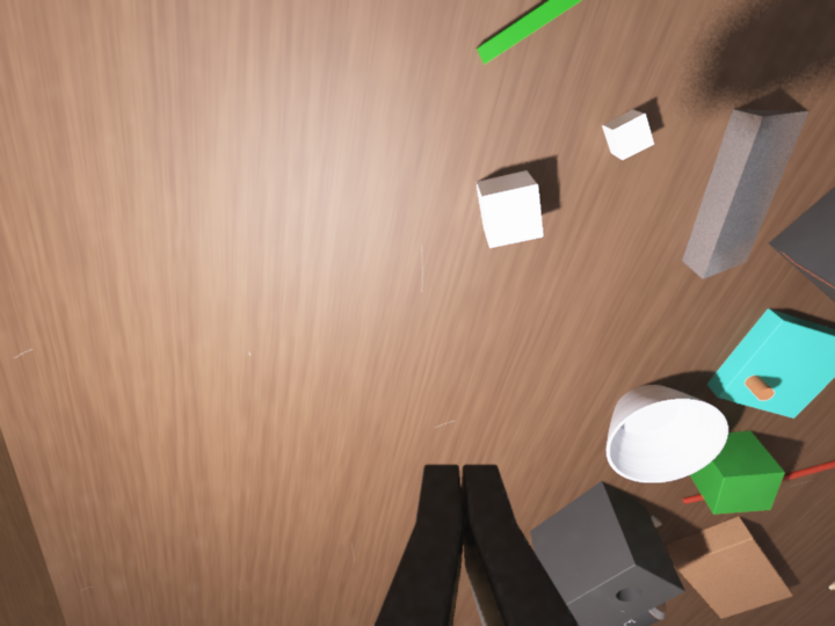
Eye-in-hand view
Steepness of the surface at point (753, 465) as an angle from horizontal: 90 degrees
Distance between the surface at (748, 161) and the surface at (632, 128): 6.6 cm
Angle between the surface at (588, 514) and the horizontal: 90 degrees
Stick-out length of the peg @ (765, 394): 1.5 cm
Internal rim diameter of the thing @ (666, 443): 8.3 cm
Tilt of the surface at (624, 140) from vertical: 89 degrees
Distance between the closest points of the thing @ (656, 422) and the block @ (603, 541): 4.6 cm
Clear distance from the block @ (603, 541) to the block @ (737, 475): 5.5 cm
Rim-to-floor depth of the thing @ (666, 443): 3.5 cm
